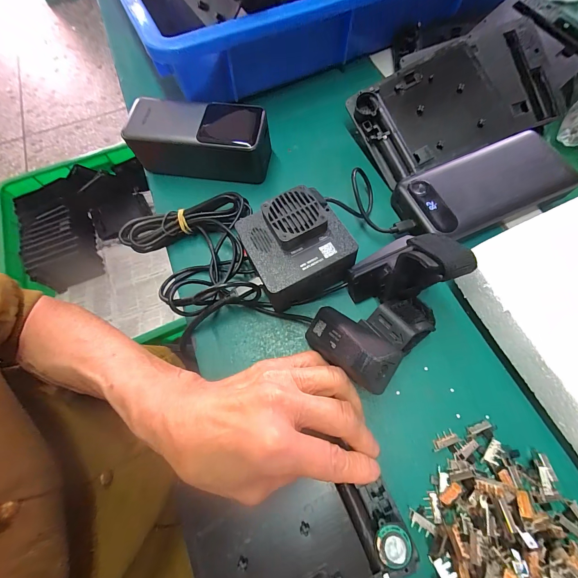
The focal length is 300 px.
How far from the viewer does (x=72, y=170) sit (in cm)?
87.5

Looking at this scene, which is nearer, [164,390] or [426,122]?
[164,390]

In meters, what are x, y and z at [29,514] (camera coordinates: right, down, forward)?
(-0.174, 0.151, 0.214)

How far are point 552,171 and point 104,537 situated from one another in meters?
0.51

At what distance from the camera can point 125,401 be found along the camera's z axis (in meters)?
0.21

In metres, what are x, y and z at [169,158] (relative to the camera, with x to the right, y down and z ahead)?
(-0.116, -0.127, 0.285)

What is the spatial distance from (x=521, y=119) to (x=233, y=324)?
33.6cm

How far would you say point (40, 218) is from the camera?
2.764 ft

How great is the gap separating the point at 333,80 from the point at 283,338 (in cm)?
32.2

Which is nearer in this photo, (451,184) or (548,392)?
(548,392)

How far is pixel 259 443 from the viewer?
159 millimetres

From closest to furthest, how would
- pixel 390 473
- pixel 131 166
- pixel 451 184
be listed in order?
pixel 390 473 → pixel 451 184 → pixel 131 166

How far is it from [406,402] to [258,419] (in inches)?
4.72

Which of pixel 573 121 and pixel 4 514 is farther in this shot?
pixel 573 121

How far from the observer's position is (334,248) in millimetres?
219

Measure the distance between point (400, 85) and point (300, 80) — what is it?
122mm

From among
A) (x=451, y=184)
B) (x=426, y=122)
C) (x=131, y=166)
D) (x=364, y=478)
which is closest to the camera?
(x=364, y=478)

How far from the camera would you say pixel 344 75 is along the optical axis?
35.5 centimetres

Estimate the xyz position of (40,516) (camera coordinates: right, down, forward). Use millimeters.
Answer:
(-172, 157, 219)

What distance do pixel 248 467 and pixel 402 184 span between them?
0.814ft

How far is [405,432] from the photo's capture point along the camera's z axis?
8.58 inches

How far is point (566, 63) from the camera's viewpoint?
28.6 centimetres

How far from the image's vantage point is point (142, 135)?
0.27 meters
